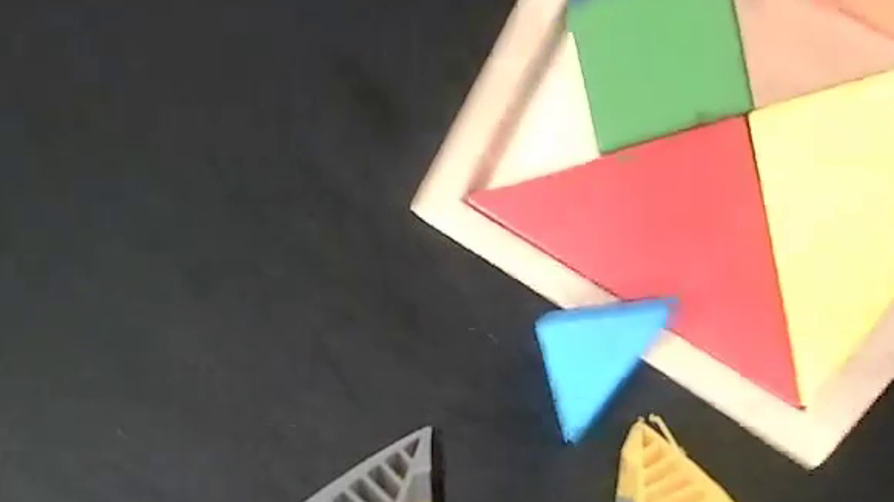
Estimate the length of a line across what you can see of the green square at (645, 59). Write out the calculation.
Physical size ≈ 3.5 cm
Endpoints: (584, 75), (738, 37)
Size in the image = √((738 − 584)² + (75 − 37)²) = 159 px
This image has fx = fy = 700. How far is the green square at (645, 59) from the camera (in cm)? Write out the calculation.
Distance from the camera = focal length × physical size / size in the image = 700 × 3.5 / 159 = 15.4 cm
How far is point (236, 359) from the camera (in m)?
0.22
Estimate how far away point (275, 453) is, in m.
0.22
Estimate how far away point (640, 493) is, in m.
0.11
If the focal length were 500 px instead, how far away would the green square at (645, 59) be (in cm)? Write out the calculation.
Distance from the camera = focal length × physical size / size in the image = 500 × 3.5 / 159 = 11.0 cm
